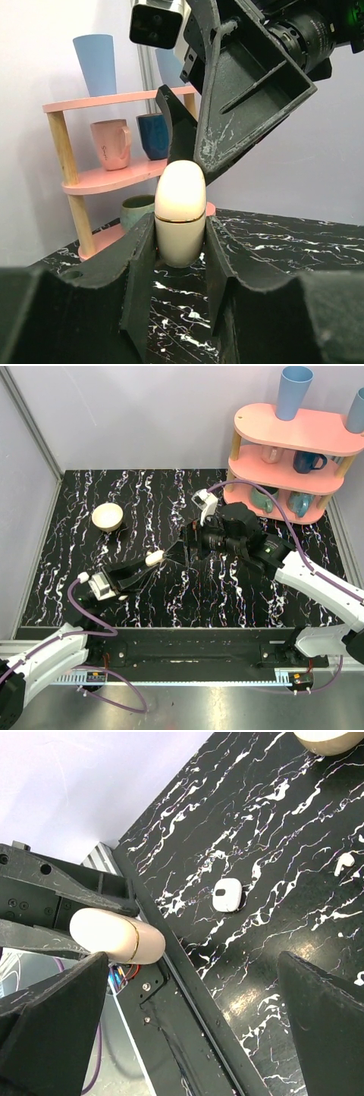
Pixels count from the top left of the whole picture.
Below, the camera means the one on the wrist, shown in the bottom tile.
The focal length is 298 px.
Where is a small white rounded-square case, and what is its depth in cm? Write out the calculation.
Pixel: (227, 894)
Endpoints: (227, 878), (227, 912)
Size in the image = 912 - 878 = 34 px
Real size: about 5.5 cm
Distance from the camera = focal length * real size / size in the image = 298 * 5.5 / 34 = 48.2 cm
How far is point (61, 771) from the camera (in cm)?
57.2
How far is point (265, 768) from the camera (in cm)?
51.2
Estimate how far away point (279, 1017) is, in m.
0.391
